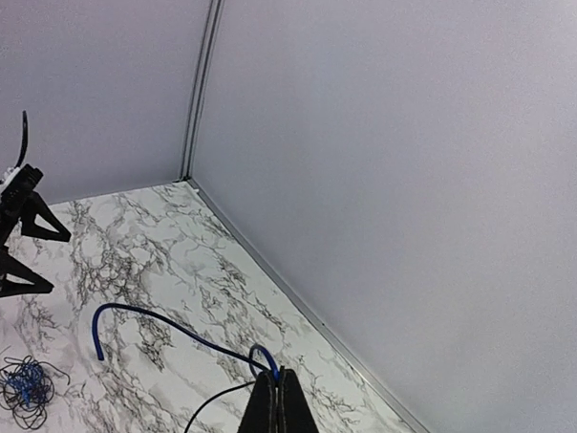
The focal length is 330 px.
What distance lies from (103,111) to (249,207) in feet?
1.56

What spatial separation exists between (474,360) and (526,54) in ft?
1.49

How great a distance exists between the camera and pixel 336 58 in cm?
54.1

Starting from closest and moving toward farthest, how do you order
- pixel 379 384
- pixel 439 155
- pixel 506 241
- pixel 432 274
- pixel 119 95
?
pixel 506 241 → pixel 439 155 → pixel 432 274 → pixel 379 384 → pixel 119 95

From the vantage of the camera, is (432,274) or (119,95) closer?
(432,274)

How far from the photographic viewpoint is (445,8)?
37.6 centimetres

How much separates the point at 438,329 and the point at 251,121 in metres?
0.59

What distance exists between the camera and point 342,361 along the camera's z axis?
609 mm

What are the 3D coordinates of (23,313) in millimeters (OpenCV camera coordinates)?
(-493, 183, 457)

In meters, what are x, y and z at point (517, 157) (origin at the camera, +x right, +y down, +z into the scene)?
(0.301, -0.077, 0.357)

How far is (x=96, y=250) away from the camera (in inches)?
25.61

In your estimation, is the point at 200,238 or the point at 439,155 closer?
the point at 439,155

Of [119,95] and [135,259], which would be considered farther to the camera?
[119,95]

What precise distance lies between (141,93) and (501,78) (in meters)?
0.83

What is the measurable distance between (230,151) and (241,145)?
5.3 cm

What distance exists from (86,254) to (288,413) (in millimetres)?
717

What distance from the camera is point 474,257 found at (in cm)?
42.6

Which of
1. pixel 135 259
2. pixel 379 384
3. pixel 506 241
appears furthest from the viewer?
pixel 135 259

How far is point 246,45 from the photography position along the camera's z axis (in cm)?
71.5

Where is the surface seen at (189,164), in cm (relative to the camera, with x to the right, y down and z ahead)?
(-31.8, -16.7, 102.3)

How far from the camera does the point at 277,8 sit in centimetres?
61.6

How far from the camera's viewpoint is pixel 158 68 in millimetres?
784

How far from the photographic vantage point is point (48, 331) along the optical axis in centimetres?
45.6
